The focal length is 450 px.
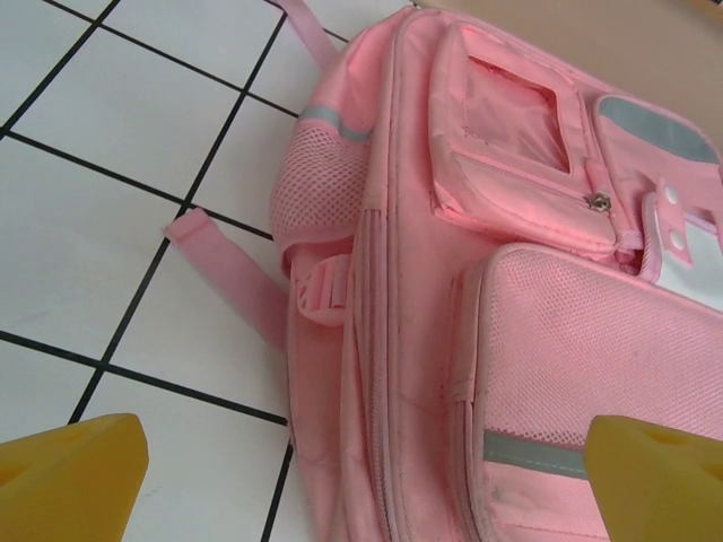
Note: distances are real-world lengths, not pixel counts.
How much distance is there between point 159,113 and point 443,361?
0.750 feet

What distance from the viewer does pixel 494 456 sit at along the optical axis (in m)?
0.160

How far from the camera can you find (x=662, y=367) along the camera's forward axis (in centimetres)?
21.5

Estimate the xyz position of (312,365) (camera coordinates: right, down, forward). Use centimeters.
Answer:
(-2.4, 4.7, 22.8)

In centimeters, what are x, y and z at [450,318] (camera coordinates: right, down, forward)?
(3.9, 2.0, 19.3)

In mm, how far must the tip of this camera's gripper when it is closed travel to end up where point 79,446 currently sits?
53

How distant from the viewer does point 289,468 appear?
225 mm

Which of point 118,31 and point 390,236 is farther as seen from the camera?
point 118,31

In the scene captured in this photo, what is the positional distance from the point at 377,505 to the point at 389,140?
0.551 ft

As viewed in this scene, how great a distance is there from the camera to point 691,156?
12.90 inches

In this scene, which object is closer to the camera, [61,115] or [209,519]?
[209,519]

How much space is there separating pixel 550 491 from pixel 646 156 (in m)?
0.252

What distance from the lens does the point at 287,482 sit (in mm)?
221

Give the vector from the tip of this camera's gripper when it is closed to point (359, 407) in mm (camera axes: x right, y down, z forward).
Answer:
(-1, 19, 84)

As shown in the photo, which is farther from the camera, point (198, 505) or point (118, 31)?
point (118, 31)

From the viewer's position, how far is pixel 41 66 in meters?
0.260

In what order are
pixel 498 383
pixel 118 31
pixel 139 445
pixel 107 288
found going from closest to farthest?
pixel 139 445 → pixel 498 383 → pixel 107 288 → pixel 118 31

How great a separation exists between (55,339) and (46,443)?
0.158 meters

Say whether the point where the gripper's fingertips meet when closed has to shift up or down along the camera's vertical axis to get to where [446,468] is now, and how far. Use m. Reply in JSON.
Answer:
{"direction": "down", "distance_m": 0.039}

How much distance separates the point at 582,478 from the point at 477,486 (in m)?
0.046

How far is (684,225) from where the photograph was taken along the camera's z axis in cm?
27.5

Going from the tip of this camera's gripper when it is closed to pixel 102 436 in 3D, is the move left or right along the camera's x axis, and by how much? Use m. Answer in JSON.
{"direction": "left", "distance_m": 0.048}

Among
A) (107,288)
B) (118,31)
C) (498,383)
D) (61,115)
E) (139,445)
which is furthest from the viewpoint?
(118,31)

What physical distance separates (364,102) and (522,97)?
0.105 metres

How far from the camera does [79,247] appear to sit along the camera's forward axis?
0.229 metres

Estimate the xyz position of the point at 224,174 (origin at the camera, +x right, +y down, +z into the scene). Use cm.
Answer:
(-8.4, -6.1, 27.6)

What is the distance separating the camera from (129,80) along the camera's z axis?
0.910 ft
